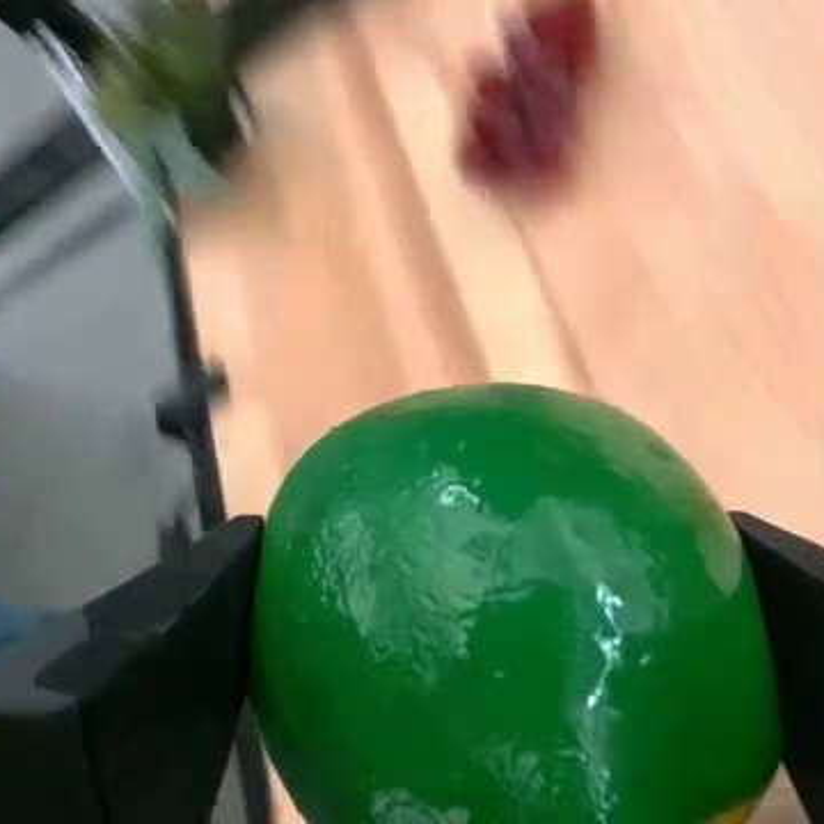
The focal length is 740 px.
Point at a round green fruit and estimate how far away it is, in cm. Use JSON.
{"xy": [516, 667], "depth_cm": 7.4}
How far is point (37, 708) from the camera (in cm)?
5.5
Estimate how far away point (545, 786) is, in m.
0.072
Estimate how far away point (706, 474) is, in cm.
33.1
